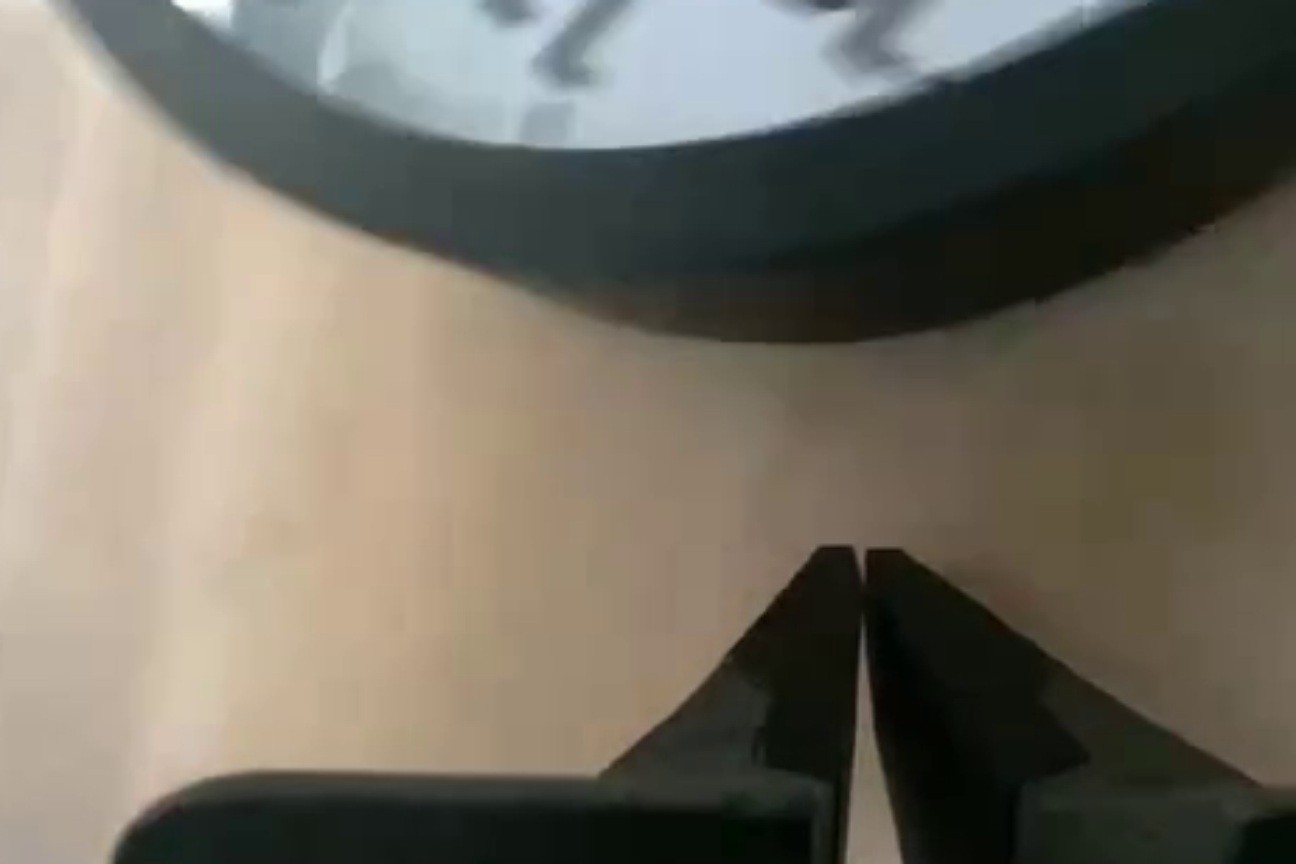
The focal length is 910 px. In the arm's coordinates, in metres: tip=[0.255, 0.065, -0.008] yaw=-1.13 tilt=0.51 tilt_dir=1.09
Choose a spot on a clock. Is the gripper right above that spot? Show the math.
Clock: at (770, 183)
Spot straight below the gripper: (861, 585)
Offset right in the image ≈ -0.001 m
Offset up in the image ≈ 0.040 m
Image right, in the arm's axes = (cos(yaw), sin(yaw)) = (cos(-1.13), sin(-1.13)) = (0.427, -0.904)
Image up, in the arm's axes = (-sin(yaw), cos(yaw)) = (0.904, 0.427)
Move = offset right × image right + offset up × image up = -0.001 × (0.427, -0.904) + 0.040 × (0.904, 0.427) = (0.036, 0.018) m
New position = tip + move = (0.255, 0.065) + (0.036, 0.018) = (0.291, 0.083) m
Distance to move = √(0.036² + 0.018²) = 0.040 m
Lined up (within 0.02 m)? 0.040 ≥ 0.02, so no
